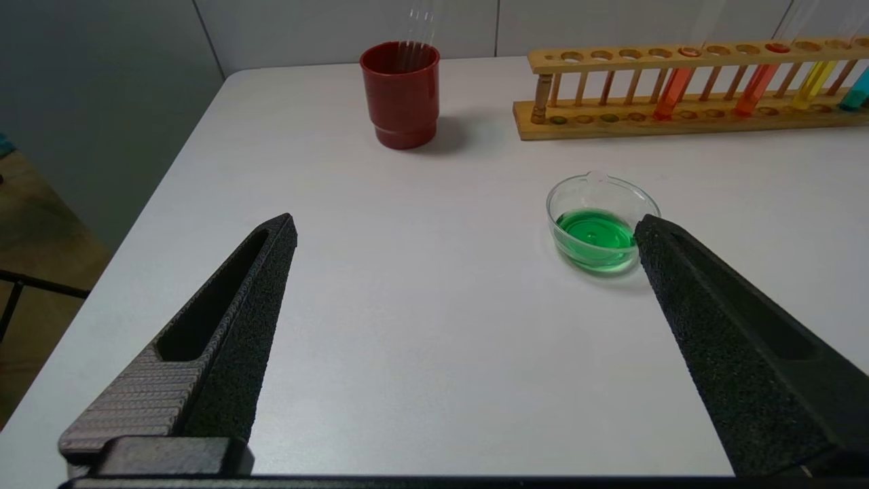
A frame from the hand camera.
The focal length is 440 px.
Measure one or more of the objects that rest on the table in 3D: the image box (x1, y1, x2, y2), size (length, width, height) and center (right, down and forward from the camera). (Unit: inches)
glass dish: [547, 171, 661, 276]; [3.5, 3.3, 1.5]; [5.2, -0.6, 14.6] in

